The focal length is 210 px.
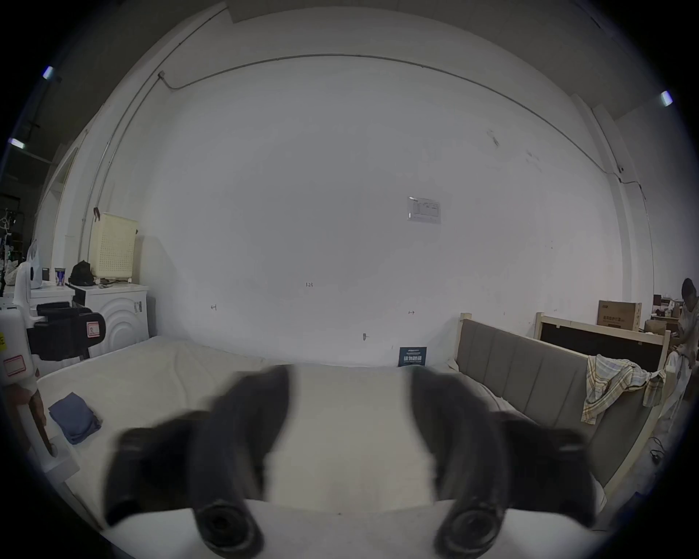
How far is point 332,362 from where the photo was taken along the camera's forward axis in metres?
1.168

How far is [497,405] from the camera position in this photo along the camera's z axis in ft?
1.880

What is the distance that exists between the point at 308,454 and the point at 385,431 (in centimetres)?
26.2

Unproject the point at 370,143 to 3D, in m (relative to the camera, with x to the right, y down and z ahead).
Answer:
(0.138, -0.909, 1.191)

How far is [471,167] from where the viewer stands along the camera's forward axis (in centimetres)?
121.5

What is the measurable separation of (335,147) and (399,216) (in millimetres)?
632

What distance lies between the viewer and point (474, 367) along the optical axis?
0.881 m

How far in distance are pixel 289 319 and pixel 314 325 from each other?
5.85 inches

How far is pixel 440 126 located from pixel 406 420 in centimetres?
185.4

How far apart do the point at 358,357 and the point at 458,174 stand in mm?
1402

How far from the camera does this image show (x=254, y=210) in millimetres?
1170

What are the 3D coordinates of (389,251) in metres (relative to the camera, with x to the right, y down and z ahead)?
(0.237, -0.167, 1.193)

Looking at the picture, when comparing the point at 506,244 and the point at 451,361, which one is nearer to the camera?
the point at 451,361

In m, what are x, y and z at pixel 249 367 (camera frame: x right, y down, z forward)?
(-0.522, 0.455, 0.938)

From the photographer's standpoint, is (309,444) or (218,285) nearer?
(309,444)

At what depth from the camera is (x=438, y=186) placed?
1.206 metres

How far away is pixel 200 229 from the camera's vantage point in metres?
1.159

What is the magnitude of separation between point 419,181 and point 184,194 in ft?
5.600

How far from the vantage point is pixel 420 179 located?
120.3 centimetres

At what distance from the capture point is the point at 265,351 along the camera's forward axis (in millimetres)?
1156

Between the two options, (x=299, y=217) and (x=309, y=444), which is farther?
(x=299, y=217)

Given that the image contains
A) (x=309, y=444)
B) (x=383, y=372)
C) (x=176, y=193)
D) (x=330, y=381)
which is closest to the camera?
(x=309, y=444)

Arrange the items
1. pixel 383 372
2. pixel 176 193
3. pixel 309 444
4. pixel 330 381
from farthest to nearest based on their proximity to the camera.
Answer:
1. pixel 176 193
2. pixel 383 372
3. pixel 330 381
4. pixel 309 444
